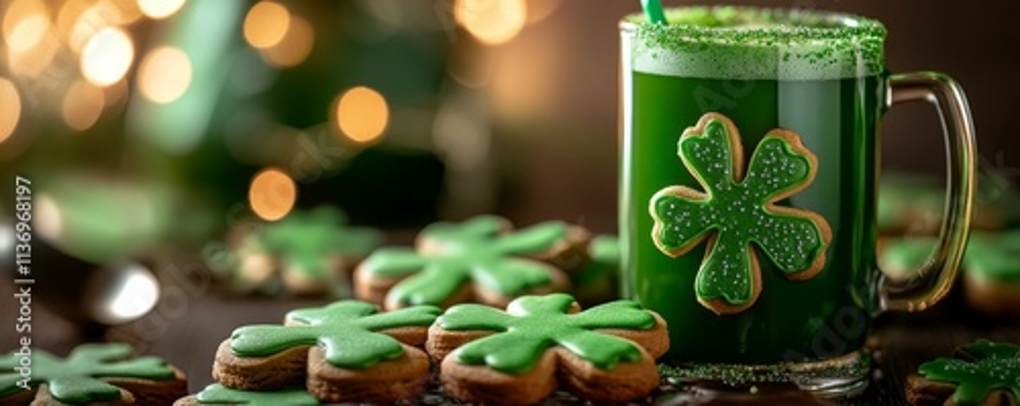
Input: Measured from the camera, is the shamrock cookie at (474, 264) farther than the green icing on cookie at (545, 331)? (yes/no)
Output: Yes.
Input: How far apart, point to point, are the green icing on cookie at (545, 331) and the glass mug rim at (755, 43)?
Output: 103 millimeters.
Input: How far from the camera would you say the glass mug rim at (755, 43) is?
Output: 601 millimeters.
